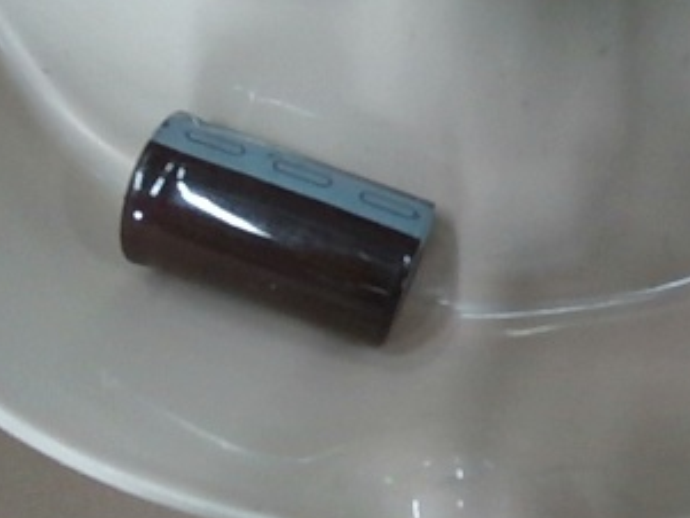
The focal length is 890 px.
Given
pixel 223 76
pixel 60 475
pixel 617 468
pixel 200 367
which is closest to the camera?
pixel 617 468

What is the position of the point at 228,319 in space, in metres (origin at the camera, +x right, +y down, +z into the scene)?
(-0.022, 0.012, 0.178)

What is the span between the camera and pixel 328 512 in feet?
0.473

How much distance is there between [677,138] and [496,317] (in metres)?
0.052

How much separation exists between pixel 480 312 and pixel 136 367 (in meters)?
0.069

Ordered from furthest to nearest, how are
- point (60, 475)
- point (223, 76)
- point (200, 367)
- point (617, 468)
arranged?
point (60, 475) > point (223, 76) > point (200, 367) > point (617, 468)

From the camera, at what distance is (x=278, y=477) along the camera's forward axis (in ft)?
0.486

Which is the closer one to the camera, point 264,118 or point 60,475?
point 264,118

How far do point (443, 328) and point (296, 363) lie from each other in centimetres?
3.2

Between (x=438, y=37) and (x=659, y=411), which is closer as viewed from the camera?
(x=659, y=411)

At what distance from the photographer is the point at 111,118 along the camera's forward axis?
0.189 metres

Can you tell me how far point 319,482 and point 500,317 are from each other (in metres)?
0.057

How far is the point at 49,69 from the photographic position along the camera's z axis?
187mm

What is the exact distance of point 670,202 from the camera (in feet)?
0.566

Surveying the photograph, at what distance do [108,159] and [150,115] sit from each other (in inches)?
0.47

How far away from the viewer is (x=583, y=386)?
0.164 m

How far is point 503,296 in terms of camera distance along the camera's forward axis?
7.26 inches

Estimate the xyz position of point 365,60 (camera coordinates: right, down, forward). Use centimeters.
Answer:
(0.5, -3.9, 17.9)

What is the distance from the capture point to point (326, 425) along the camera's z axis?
6.30 inches

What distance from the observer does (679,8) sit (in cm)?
16.4

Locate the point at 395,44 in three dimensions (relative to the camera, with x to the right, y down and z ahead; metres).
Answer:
(0.010, -0.042, 0.177)

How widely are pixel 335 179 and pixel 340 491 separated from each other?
64mm

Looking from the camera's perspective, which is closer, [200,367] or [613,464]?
[613,464]
